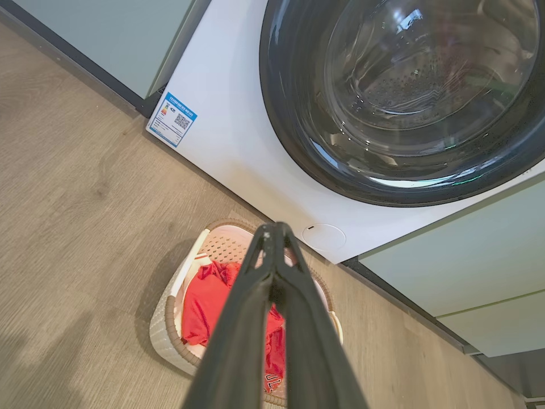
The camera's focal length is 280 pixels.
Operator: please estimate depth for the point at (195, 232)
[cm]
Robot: 60.1 centimeters
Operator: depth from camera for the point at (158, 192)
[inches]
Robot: 23.4 inches
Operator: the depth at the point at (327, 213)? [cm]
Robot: 65.8 centimeters
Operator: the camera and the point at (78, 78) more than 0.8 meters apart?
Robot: no
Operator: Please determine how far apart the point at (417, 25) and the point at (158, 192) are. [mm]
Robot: 548 millimeters
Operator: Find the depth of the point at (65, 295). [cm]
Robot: 41.6 centimeters
